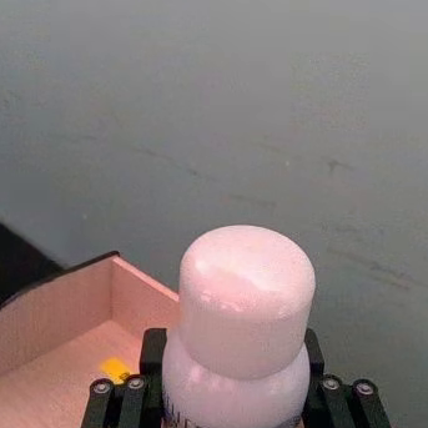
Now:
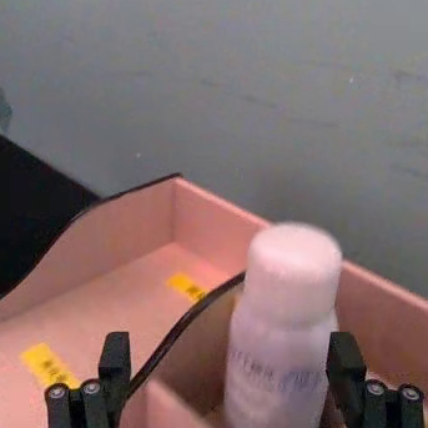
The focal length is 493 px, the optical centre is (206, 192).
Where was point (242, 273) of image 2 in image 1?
hidden
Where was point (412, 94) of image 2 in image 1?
[344, 181]
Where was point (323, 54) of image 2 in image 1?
[261, 136]
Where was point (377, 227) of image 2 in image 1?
[315, 307]
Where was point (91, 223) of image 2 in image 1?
[21, 310]
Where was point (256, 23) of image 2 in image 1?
[197, 100]
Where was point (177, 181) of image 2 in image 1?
[115, 260]
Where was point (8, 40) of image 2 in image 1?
out of view
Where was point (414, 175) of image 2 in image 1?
[348, 259]
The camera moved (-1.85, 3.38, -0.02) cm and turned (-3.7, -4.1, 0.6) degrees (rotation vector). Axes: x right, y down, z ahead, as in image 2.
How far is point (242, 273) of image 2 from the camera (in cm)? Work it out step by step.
In image 1: hidden, so can't triangulate
Depth ≈ 26.7 cm
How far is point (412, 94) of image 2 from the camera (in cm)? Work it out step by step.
In image 1: (344, 181)
Lens distortion: small
Corrected for the turn = (344, 181) rotated by (3.7, 4.1, -0.6) degrees = (383, 147)
Shift in y = 147 - 94 = 53 px
Pixels from centre = 147 - 192 = -45 px
Depth = (focal length · move down - pixels from centre · move ahead) / shift = (493 · 3.38 - (-45) · (-0.02)) / 53 = (1666.34 - 0.9) / 53 = 1665.44 / 53 = 31.4 cm
